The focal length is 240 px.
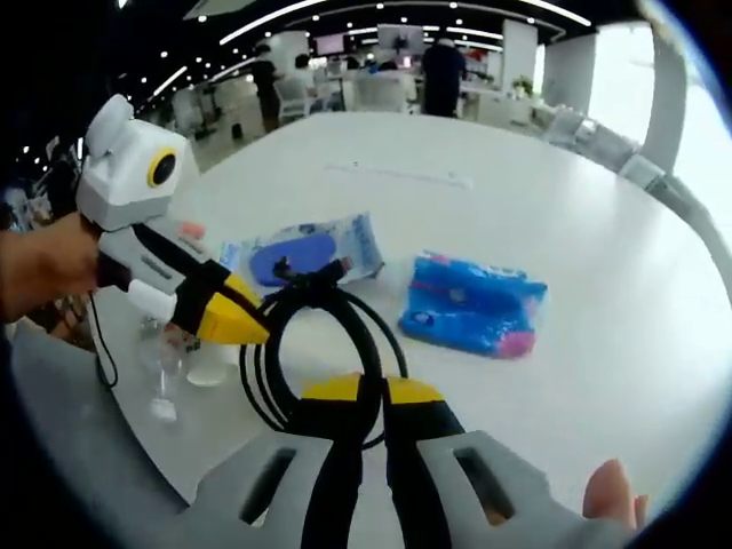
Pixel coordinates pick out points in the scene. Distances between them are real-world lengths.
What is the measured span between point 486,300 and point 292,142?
0.717 meters

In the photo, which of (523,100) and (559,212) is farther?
(523,100)

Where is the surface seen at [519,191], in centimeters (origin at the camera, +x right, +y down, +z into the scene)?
(28.5, -15.1, 38.5)

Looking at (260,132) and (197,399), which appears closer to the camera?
(197,399)

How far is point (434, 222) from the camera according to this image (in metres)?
0.324

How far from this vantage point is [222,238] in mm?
336

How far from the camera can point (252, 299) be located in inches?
6.24

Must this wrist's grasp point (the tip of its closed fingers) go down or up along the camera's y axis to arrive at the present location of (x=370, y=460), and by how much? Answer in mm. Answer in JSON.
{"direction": "down", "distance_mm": 85}

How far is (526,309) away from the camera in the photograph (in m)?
0.194

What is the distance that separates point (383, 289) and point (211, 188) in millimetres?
538

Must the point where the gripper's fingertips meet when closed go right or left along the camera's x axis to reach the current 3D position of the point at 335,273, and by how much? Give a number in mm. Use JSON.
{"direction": "left", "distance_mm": 34}

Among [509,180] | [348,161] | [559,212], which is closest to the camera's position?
[559,212]

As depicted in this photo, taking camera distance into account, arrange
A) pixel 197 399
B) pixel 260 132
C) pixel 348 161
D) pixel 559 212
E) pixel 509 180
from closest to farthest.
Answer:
1. pixel 197 399
2. pixel 559 212
3. pixel 509 180
4. pixel 348 161
5. pixel 260 132

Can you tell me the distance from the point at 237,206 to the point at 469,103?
9.889 ft

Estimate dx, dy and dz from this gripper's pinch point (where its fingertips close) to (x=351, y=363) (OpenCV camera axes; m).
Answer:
(-0.028, 0.024, 0.070)

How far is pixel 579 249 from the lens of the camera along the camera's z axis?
0.272m

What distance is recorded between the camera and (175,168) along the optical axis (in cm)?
11.9

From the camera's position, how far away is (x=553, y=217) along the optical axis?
32.7 centimetres

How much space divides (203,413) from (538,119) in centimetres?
343.8

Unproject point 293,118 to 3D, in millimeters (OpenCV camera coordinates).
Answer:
(-973, -1906, 2506)

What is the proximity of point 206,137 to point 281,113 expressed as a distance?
2568mm

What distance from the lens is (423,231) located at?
1.020 ft

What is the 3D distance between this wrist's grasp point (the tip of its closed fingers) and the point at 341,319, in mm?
44

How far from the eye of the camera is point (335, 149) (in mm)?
560

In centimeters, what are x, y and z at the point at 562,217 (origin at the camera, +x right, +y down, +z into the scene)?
(34.1, -9.4, 32.8)

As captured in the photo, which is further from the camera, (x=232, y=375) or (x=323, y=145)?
(x=323, y=145)

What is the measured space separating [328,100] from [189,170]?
6.957 ft
